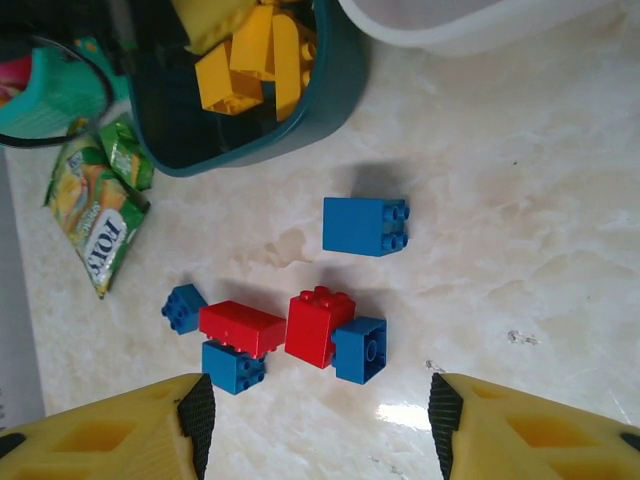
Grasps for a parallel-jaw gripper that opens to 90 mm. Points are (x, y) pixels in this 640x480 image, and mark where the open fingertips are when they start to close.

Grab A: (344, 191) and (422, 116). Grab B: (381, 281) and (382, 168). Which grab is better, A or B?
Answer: B

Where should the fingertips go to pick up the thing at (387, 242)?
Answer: [[371, 267], [375, 180]]

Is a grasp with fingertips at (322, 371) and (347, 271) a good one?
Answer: Yes

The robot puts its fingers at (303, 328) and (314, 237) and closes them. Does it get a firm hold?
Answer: No

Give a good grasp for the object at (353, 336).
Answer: [[337, 380], [352, 269]]

